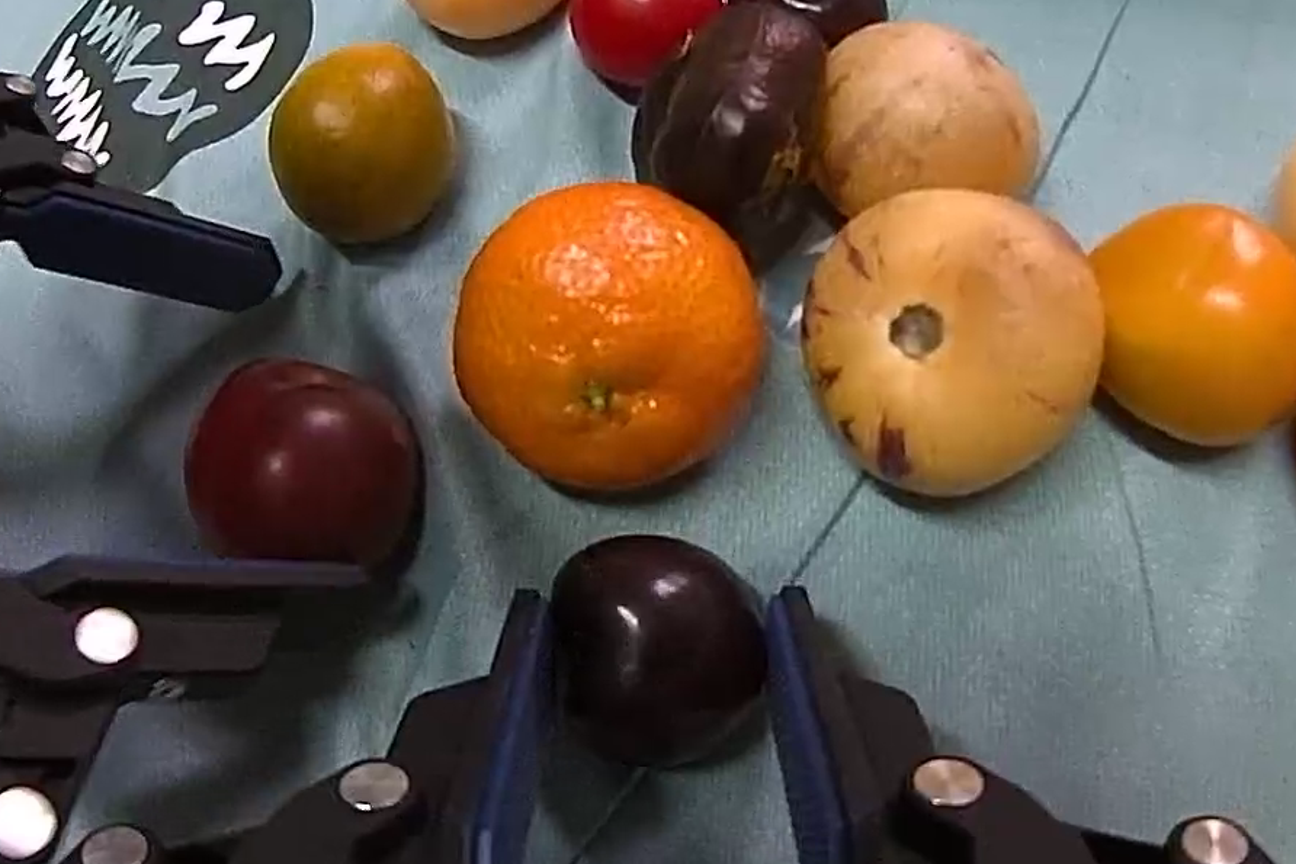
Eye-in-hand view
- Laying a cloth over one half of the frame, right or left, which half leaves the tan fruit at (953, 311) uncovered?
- Left.
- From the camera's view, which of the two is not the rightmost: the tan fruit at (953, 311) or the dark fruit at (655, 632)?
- The dark fruit.
